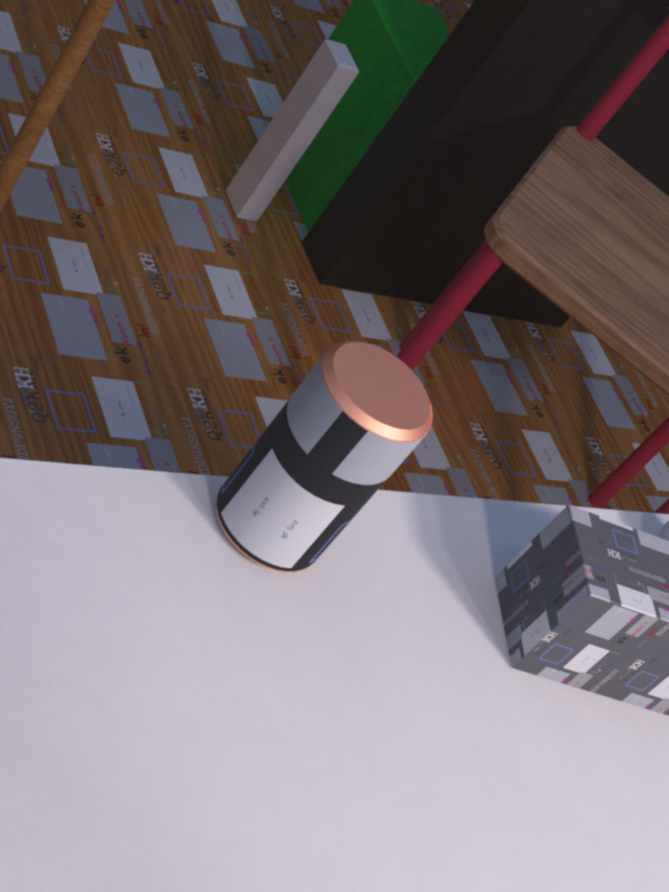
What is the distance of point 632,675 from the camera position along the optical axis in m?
0.916

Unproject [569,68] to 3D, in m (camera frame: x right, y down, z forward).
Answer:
(0.335, -0.539, 2.246)

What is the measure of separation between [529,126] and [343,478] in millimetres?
1624

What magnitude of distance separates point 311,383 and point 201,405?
1.335m

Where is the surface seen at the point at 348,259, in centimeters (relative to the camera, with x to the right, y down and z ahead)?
(2.1, -28.8, 242.3)

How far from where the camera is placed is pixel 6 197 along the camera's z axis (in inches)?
80.57

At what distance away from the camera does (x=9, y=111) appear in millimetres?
2314

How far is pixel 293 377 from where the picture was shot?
2263mm

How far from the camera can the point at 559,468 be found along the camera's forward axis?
2.481m

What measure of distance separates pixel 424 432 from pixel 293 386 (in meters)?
1.463

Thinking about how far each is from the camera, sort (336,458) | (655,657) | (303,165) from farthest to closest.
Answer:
(303,165) → (655,657) → (336,458)

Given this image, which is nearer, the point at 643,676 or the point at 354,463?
the point at 354,463

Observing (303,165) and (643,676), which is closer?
(643,676)

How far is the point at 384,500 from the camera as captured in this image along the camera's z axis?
93.9 centimetres

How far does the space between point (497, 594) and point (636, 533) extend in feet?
0.293

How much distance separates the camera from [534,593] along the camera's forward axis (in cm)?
90.4

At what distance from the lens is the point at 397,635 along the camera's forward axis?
868 millimetres

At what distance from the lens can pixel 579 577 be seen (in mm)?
870

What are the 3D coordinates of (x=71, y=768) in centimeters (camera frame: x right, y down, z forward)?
(-11.7, 14.3, 69.8)

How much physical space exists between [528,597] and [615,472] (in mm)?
1551

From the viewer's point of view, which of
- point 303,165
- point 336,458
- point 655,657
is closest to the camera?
point 336,458

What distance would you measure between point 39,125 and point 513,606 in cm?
125.2

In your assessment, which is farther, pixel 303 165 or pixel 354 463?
pixel 303 165
